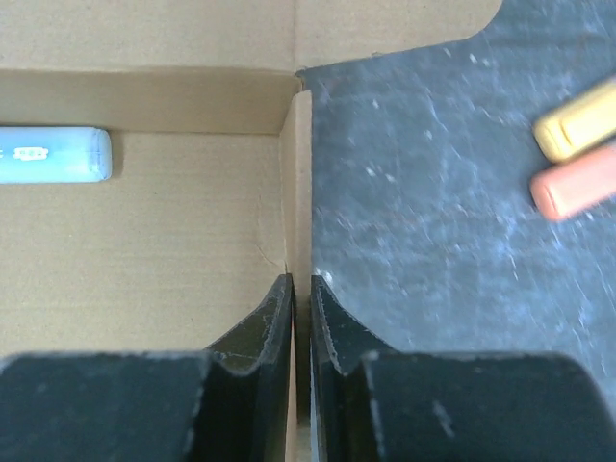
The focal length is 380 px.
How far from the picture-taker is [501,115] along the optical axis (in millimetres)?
188

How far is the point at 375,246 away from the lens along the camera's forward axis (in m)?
0.184

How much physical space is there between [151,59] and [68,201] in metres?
0.092

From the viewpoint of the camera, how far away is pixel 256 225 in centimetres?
17.2

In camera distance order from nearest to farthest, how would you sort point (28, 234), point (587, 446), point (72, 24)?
1. point (587, 446)
2. point (72, 24)
3. point (28, 234)

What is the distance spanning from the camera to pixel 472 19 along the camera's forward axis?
183 millimetres

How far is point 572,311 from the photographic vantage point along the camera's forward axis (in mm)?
195

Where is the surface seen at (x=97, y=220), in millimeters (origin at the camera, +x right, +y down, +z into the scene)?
(-92, -5, 165)

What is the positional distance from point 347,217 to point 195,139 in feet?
0.258

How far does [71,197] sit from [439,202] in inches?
6.72

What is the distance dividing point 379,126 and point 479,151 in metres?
0.053

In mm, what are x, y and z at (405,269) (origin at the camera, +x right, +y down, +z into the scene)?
(49, 18, 186)

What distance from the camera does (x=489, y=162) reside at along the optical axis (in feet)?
0.618

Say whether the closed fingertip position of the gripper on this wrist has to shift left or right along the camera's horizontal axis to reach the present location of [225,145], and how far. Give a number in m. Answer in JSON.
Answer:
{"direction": "left", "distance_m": 0.034}

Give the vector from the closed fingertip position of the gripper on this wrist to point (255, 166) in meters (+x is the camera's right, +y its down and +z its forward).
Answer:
(-0.021, -0.050, 0.021)

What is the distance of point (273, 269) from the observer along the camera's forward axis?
0.173 m

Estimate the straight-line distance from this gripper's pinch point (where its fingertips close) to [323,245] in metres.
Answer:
0.037

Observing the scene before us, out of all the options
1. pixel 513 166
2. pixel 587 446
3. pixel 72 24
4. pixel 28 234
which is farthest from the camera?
pixel 513 166

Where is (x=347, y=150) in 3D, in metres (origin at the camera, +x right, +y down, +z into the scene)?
(0.020, -0.039, 0.181)

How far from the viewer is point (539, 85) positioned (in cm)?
18.9

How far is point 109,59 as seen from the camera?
0.342 feet

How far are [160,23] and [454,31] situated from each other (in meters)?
0.144

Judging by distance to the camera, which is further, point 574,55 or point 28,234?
point 574,55

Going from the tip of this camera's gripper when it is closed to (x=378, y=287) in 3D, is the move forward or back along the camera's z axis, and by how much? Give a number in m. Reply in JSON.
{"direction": "forward", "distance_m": 0.036}

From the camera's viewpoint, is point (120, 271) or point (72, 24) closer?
point (72, 24)

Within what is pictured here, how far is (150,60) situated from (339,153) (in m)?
0.097

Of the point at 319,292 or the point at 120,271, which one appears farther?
the point at 120,271
